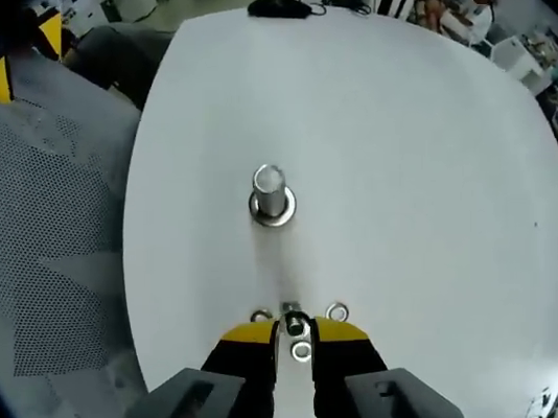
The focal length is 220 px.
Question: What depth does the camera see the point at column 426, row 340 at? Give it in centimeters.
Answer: About 15.1 centimeters

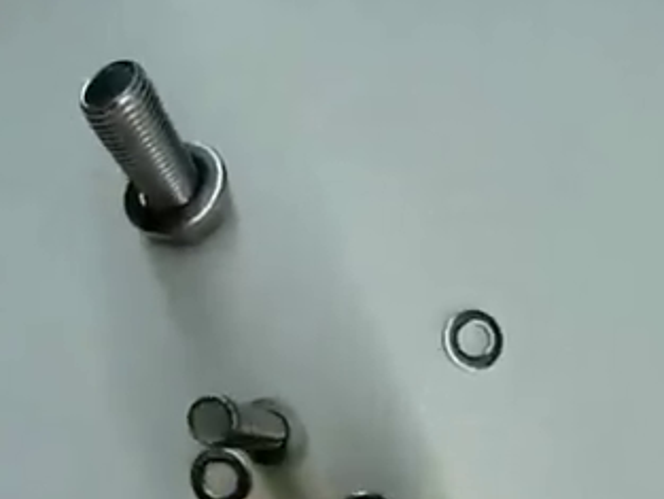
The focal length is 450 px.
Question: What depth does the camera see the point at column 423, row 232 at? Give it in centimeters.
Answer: About 14.9 centimeters

